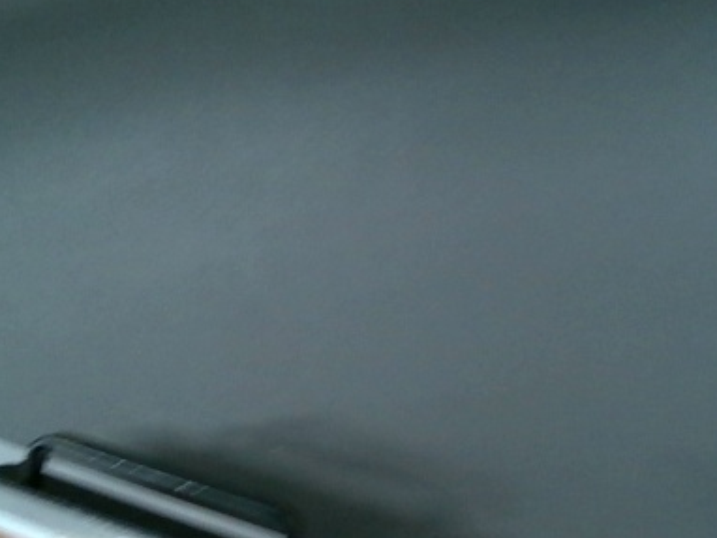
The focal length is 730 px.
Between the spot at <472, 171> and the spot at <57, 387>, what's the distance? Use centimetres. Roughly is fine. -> 36cm.
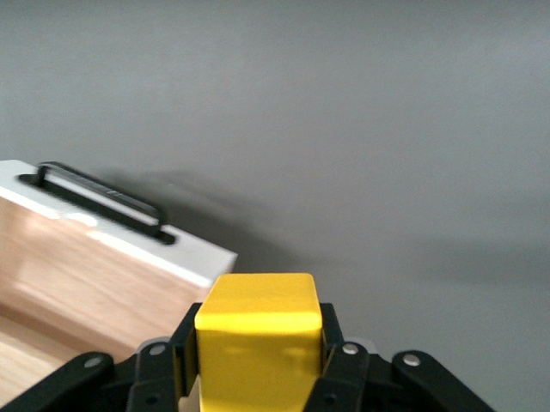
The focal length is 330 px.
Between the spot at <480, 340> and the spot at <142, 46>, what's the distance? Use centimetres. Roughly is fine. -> 65cm.
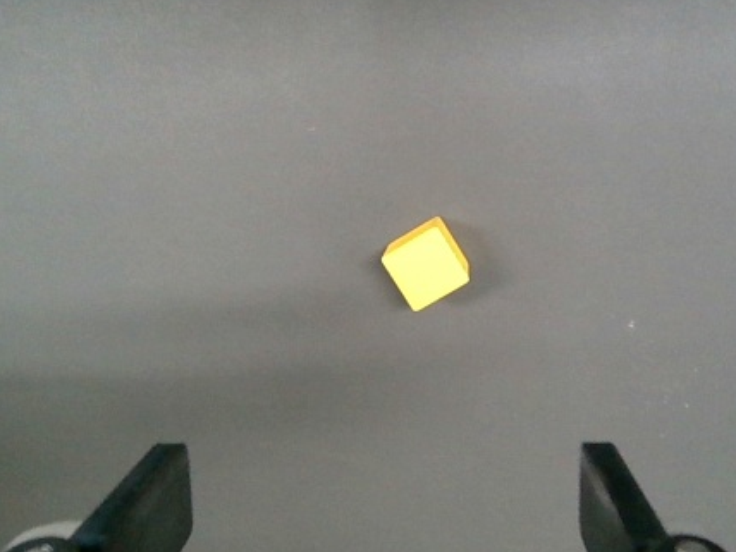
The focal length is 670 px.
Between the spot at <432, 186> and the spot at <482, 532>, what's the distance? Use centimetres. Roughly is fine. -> 32cm.
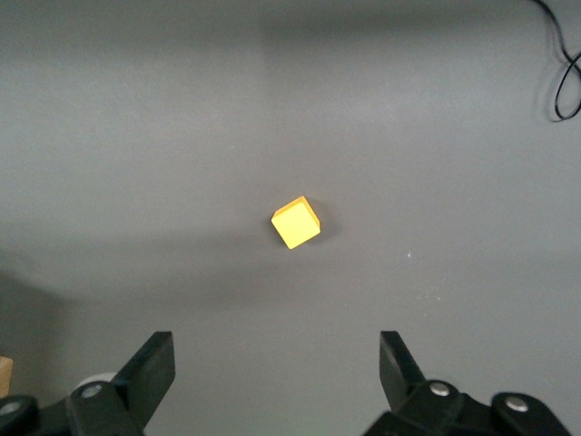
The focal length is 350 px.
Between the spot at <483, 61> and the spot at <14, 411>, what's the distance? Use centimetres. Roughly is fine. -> 57cm.
